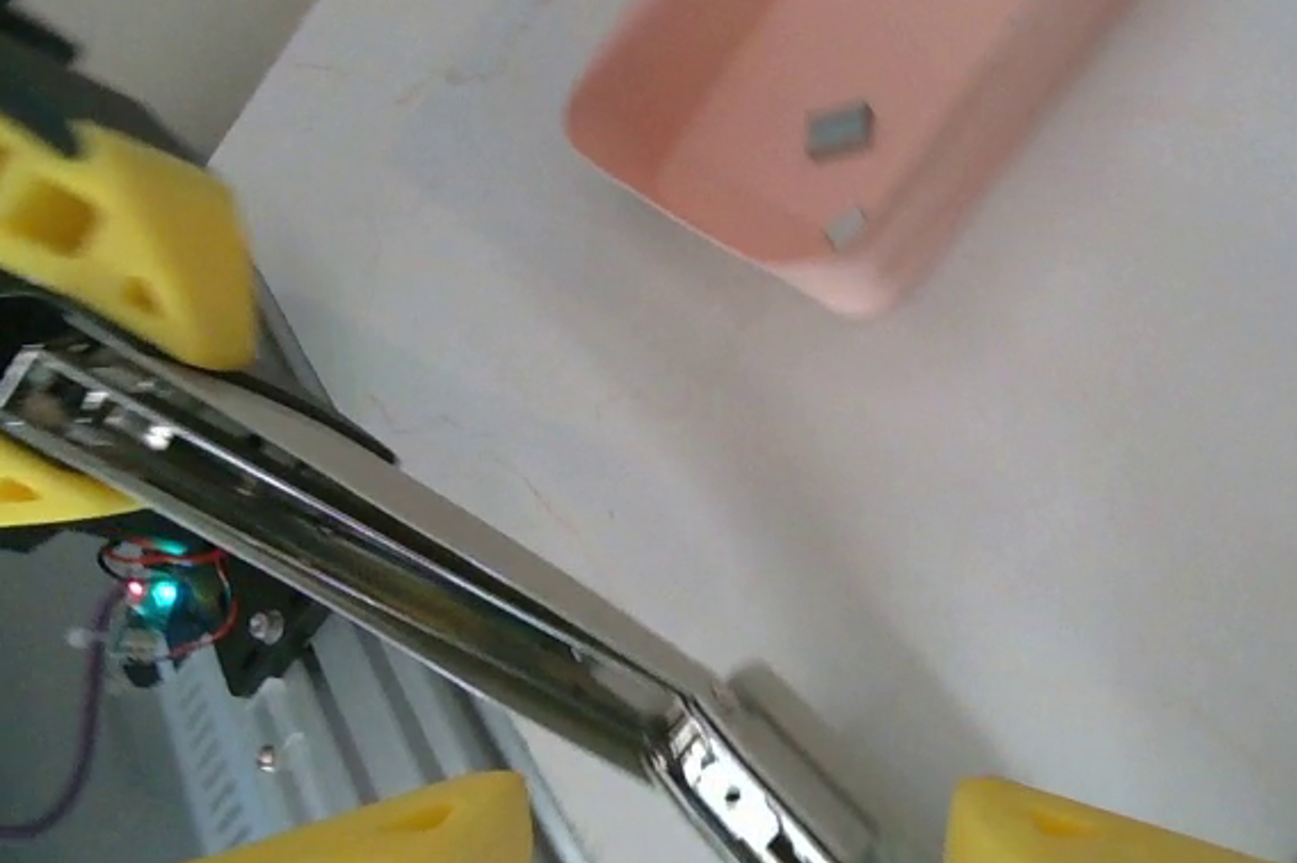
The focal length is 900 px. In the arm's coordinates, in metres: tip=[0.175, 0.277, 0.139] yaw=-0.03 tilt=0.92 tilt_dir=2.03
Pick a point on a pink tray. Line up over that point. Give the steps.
Pink tray: at (743, 39)
Spot straight below the gripper: (1042, 800)
Offset right in the image ≈ -0.073 m
Offset up in the image ≈ 0.246 m
Image right, in the arm's axes = (cos(yaw), sin(yaw)) = (cos(-0.03), sin(-0.03)) = (1.000, -0.030)
Image up, in the arm's axes = (-sin(yaw), cos(yaw)) = (0.030, 1.000)
Move = offset right · image right + offset up · image up = -0.073 · (1.000, -0.030) + 0.246 · (0.030, 1.000) = (-0.066, 0.248) m
Target = tip + move = (0.175, 0.277) + (-0.066, 0.248) = (0.109, 0.525) m
Length of the move = √((-0.066)² + 0.248²) = 0.257 m
Lined up before the move (within 0.02 m)? 0.257 ≥ 0.02, so no
